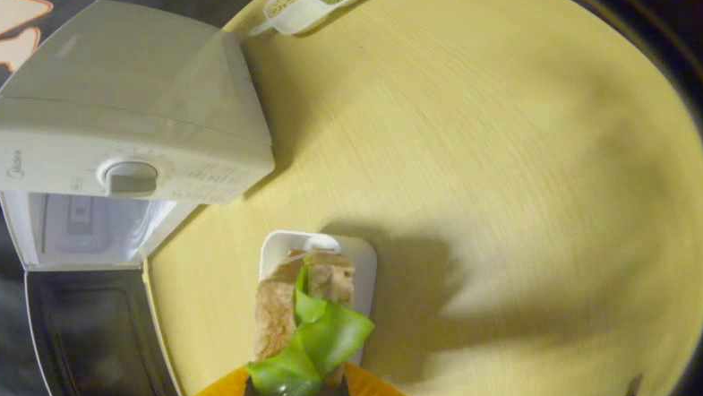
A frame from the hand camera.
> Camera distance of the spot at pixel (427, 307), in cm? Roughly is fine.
~17 centimetres
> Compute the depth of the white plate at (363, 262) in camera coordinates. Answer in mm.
~184 millimetres
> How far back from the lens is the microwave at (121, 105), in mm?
~136 millimetres
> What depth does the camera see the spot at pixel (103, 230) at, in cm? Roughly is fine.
~40 centimetres
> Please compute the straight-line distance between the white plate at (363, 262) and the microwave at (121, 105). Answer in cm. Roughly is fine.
~20 centimetres
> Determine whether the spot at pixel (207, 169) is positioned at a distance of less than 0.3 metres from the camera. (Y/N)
Y
